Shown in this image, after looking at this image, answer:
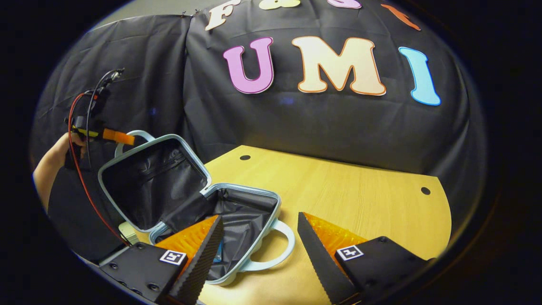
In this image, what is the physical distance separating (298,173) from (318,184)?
11.0 cm

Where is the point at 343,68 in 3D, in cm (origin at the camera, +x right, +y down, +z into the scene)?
(30.8, -38.6, 48.8)

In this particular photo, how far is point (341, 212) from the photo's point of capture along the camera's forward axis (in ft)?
1.281

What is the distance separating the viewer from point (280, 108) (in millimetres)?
680

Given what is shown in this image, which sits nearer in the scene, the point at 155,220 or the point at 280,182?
the point at 155,220

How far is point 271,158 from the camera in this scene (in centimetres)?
75.2

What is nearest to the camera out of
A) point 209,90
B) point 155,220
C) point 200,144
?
point 155,220

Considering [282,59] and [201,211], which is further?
[282,59]

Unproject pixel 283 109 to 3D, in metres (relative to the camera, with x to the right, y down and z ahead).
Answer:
(0.059, -0.222, 0.676)

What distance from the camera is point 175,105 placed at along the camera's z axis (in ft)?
2.643

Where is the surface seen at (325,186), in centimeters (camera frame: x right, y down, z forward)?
(19.9, 13.9, 51.9)

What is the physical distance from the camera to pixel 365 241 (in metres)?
0.071

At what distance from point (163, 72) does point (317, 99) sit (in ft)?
3.056

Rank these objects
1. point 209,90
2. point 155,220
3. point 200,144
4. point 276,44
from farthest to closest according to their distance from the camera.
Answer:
point 200,144
point 209,90
point 276,44
point 155,220

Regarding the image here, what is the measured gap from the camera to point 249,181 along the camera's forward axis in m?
0.578

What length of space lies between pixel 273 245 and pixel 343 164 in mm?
508

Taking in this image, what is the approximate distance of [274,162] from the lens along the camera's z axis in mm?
713

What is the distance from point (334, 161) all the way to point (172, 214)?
2.244 feet

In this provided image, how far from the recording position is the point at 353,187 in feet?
1.622

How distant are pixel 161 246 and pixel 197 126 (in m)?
0.980

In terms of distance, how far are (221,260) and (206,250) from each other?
277 mm

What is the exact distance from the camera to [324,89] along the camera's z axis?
55.8 cm

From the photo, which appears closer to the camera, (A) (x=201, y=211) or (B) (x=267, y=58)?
(A) (x=201, y=211)
